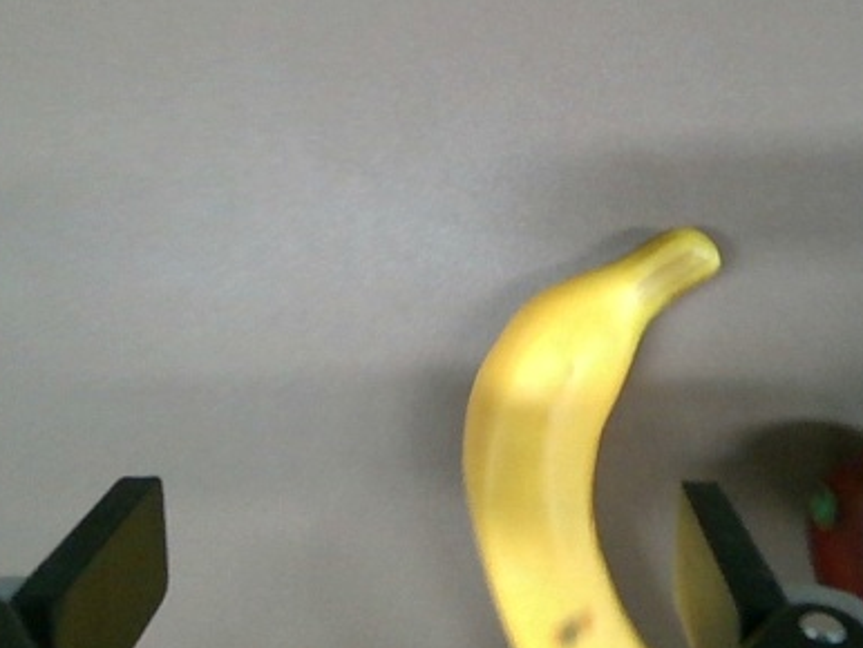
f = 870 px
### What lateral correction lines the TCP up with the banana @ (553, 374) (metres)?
Right by 0.031 metres.

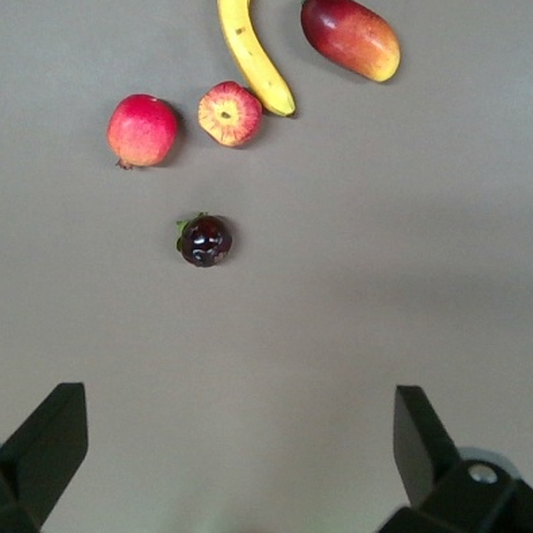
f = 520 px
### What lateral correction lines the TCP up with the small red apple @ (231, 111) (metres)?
Left by 0.034 metres.

